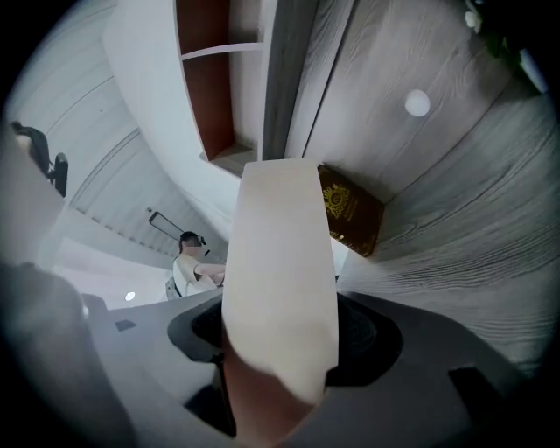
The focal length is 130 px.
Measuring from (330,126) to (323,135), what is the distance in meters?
0.028

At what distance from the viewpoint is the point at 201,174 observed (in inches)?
33.97

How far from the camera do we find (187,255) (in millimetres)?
1030

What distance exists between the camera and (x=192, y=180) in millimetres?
1093

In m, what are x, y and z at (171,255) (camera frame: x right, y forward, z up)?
(-2.313, 2.324, -0.697)

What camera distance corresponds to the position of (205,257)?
3.152 meters

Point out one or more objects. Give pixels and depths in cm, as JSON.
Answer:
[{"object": "dark book", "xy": [350, 210], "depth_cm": 30.0}]

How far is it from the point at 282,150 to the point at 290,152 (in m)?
0.031

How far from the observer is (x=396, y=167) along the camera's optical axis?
9.08 inches

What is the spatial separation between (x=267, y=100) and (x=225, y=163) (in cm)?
26.6

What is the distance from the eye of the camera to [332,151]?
0.297 m

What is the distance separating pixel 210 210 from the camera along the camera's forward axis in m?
1.611

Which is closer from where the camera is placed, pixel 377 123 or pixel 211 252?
pixel 377 123

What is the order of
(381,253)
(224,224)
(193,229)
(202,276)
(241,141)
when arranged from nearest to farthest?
(381,253), (241,141), (202,276), (224,224), (193,229)

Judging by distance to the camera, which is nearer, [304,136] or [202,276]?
[304,136]

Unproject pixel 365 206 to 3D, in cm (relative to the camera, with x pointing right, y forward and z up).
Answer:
(22.0, 30.8, 4.3)

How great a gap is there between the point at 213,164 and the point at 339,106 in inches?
14.76

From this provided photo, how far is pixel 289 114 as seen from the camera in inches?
9.56
